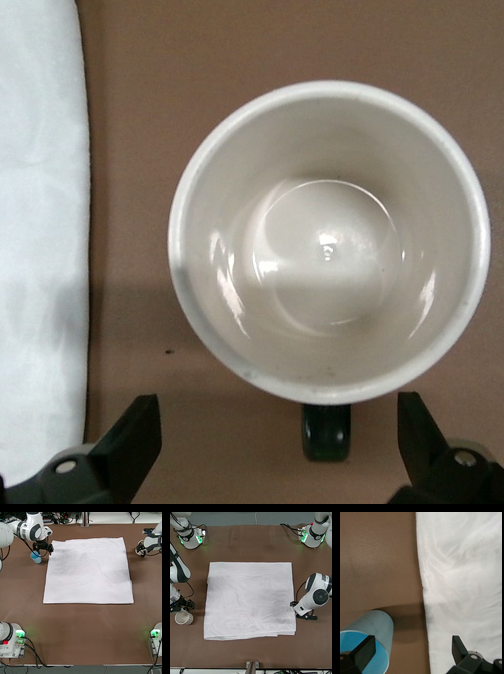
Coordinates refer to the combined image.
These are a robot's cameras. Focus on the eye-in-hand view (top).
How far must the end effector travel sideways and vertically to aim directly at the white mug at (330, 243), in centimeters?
2 right; 6 up
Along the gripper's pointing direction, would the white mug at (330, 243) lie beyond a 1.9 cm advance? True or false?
true
